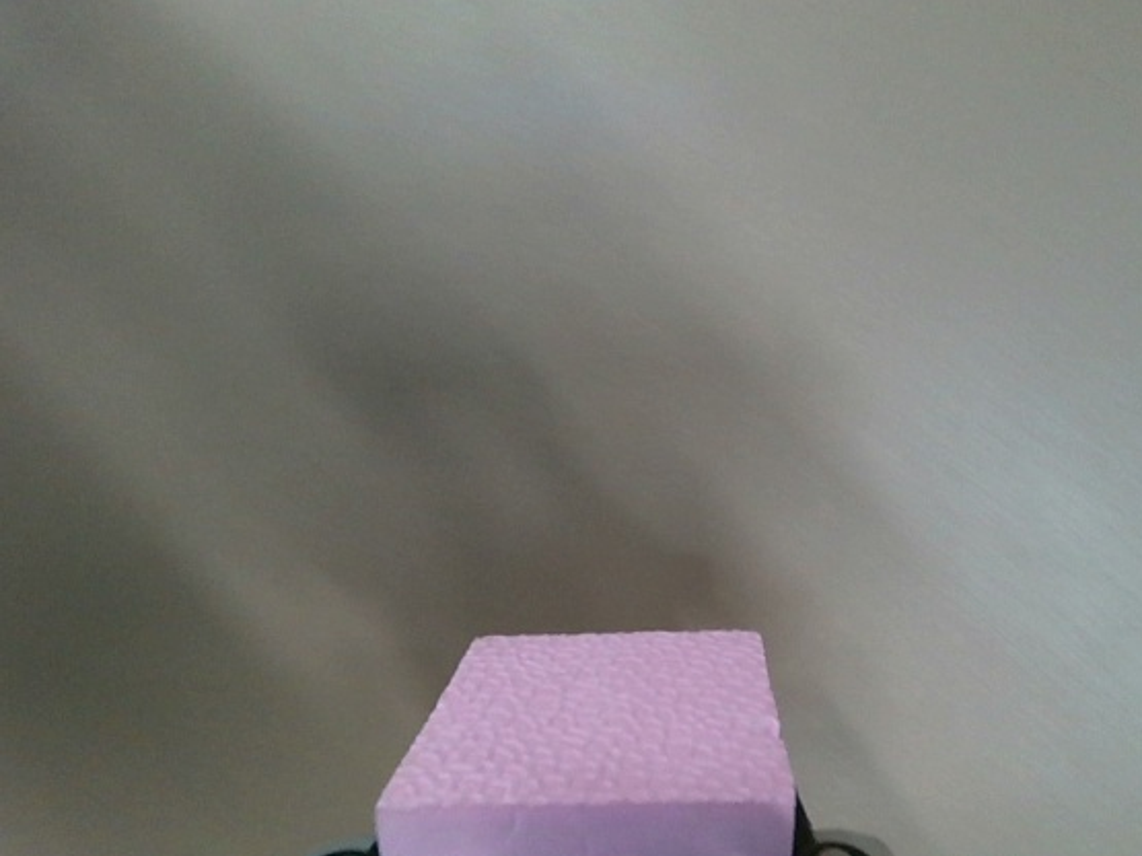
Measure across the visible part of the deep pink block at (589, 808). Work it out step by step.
Physical size ≈ 5.7 cm
Endpoints: (377, 808), (793, 808)
Size in the image = 793 - 377 = 416 px
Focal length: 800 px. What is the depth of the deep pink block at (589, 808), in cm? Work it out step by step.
Distance = focal length * physical size / size in the image = 800 * 5.7 / 416 = 11.0 cm
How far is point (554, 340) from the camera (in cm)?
21.2
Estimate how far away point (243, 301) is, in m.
0.225
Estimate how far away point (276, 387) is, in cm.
22.6
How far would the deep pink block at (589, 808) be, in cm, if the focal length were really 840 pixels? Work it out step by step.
Distance = focal length * physical size / size in the image = 840 * 5.7 / 416 = 11.5 cm
